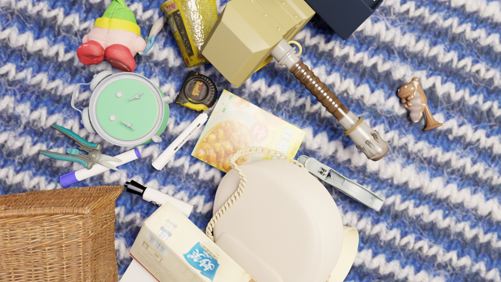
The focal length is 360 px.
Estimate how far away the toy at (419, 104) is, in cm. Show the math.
Endpoints: (406, 83), (430, 129)
True size ≈ 9.5 cm
Apparent size = √((430 - 406)² + (129 - 83)²) = 52 px
Depth = focal length × true size / apparent size = 360 × 9.5 / 52 = 65.8 cm
